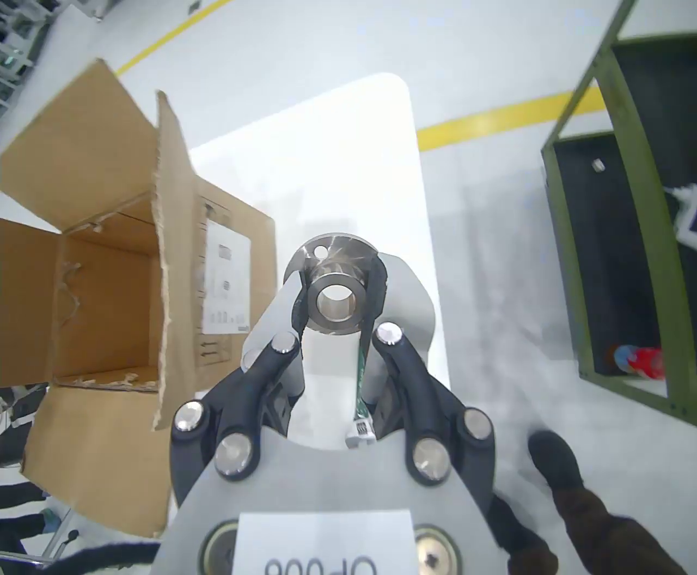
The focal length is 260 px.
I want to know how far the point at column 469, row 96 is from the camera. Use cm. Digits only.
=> 95.0
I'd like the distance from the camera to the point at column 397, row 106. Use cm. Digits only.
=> 37.9
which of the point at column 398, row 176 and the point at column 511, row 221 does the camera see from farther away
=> point at column 511, row 221
